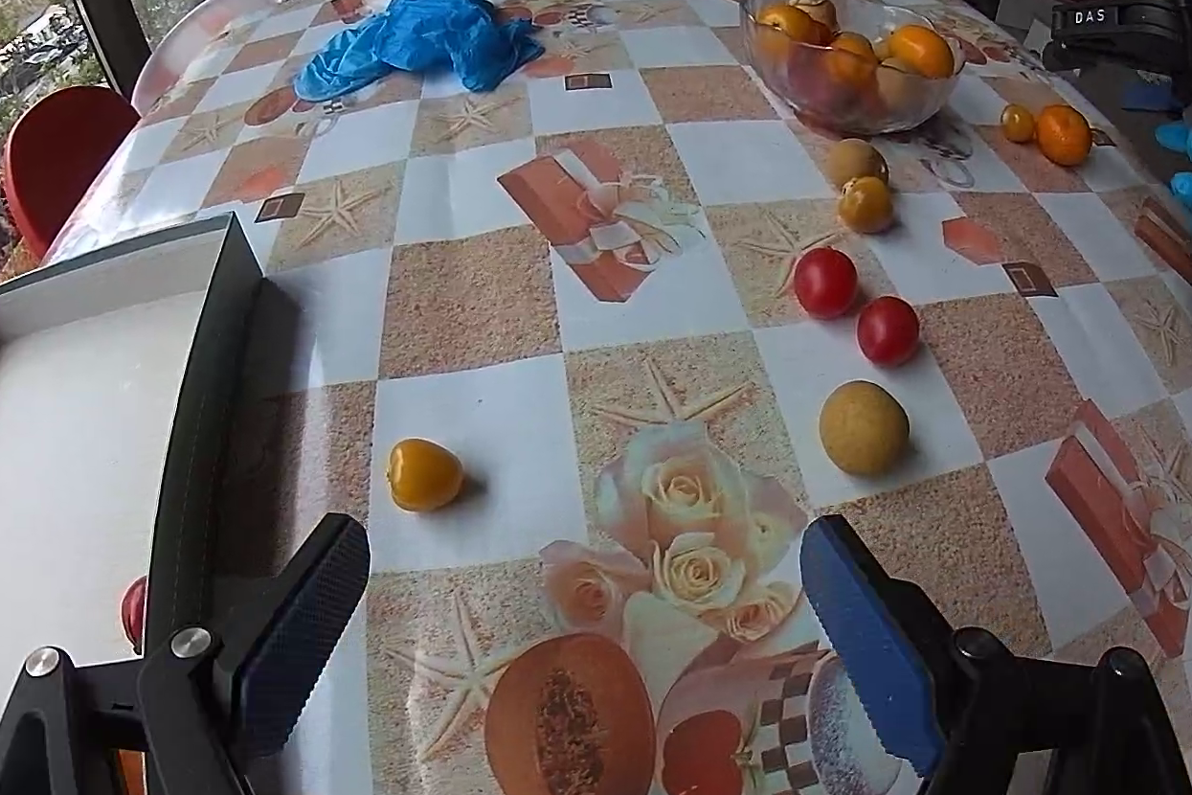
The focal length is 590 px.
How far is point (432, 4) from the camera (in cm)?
32.1
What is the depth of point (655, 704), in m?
0.13
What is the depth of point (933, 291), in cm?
20.0
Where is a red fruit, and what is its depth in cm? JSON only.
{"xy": [888, 322], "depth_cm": 17.0}
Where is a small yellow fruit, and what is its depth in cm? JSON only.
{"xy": [425, 478], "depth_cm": 15.2}
